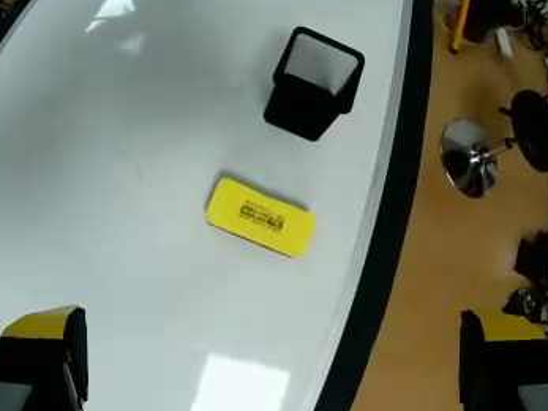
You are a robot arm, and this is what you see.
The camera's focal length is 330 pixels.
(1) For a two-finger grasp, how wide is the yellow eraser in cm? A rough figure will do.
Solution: 5 centimeters.
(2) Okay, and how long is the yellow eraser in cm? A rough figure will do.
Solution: 11 centimeters.
